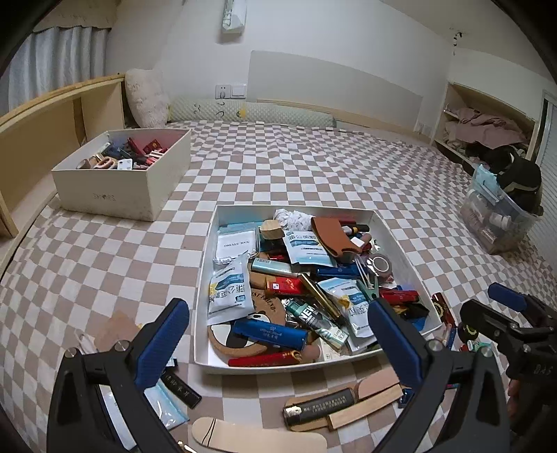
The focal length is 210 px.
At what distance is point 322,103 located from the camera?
3.451 feet

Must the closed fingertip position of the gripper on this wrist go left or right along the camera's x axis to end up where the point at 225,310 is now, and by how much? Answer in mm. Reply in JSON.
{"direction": "left", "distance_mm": 60}

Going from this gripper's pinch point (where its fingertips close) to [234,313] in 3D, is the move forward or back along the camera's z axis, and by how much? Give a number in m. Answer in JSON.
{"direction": "forward", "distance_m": 0.101}

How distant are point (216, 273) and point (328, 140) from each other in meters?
0.812

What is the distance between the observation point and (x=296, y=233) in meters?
0.336

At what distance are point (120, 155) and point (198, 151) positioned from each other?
0.881ft

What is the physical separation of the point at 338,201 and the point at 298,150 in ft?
1.035

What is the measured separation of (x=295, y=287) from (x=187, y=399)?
0.186 meters

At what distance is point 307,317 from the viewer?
23.0 cm

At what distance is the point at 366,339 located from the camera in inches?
8.50

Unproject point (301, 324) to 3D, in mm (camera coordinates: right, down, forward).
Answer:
(29, 99, 232)

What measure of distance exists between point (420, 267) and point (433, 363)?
0.384 metres

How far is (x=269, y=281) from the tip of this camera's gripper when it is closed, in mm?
127

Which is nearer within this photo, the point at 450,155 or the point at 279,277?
the point at 279,277

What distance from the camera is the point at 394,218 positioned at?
48.0 centimetres

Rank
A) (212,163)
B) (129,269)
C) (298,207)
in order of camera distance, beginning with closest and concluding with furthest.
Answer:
(129,269) → (298,207) → (212,163)

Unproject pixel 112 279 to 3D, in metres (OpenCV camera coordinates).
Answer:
(-0.255, 0.064, 0.256)

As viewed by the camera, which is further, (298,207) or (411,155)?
(411,155)

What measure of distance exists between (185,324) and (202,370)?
14.7 cm

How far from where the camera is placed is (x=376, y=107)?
3.515 feet

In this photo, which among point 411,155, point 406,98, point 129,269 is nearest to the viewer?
point 129,269

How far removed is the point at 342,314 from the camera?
24.2 centimetres

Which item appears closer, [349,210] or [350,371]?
[350,371]

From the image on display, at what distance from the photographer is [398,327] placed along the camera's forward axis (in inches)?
2.97

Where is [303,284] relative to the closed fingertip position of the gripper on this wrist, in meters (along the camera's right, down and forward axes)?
(0.033, 0.021, 0.125)

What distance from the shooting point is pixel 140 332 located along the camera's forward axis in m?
0.072

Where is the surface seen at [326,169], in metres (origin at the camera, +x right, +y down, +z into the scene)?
(0.152, -0.210, 0.617)
